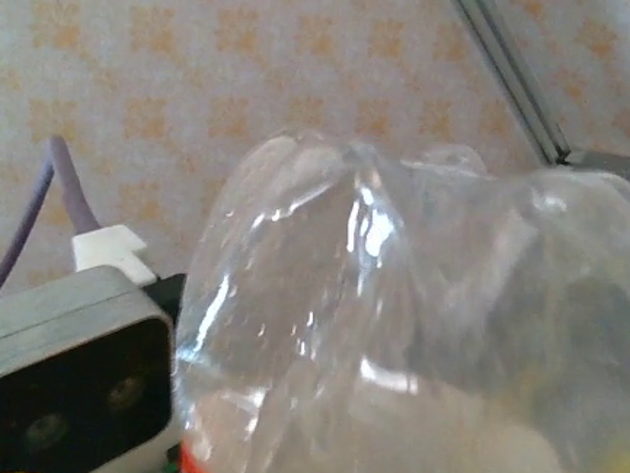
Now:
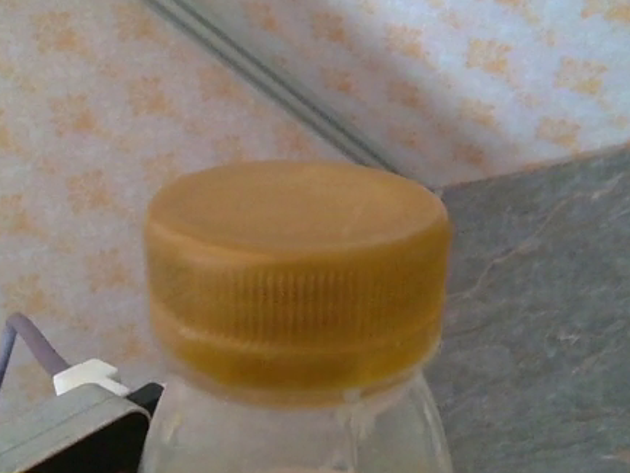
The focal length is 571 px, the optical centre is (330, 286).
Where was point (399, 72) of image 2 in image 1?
[606, 11]
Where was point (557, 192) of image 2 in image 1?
out of view
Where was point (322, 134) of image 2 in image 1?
[484, 51]
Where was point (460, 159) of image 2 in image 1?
[620, 127]
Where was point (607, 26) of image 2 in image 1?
out of view
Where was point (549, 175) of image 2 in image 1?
out of view
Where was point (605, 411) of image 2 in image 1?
out of view
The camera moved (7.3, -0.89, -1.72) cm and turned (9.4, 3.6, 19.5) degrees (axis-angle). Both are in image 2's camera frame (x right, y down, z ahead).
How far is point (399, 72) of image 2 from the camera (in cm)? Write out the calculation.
Match in image 1: (606, 11)
Lens distortion: small
Corrected for the turn = (606, 11) rotated by (-9.4, -3.6, -19.5) degrees = (464, 60)
Parallax in x = 464 - 399 = 65 px
Pixels from centre = 464 - 330 = 134 px
Depth = (focal length * move right - pixels from centre * move ahead) / parallax = (571 * 7.3 - 134 * (-1.72)) / 65 = (4168.3 - (-230.48)) / 65 = 4398.78 / 65 = 67.7 cm
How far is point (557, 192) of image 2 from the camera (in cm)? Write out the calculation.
Match in image 1: out of view, so can't triangulate
Estimated depth: about 63.6 cm
